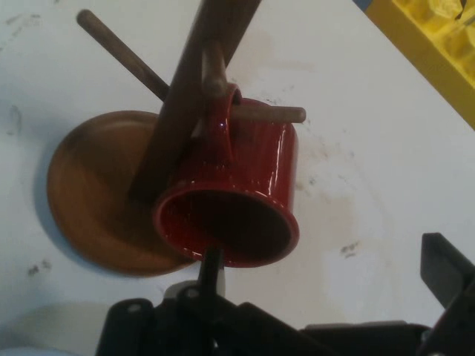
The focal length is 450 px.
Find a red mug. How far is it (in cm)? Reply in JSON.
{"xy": [228, 199], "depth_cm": 37.1}
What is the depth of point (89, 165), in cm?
36.0
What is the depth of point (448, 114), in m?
0.61
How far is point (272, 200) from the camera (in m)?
0.28
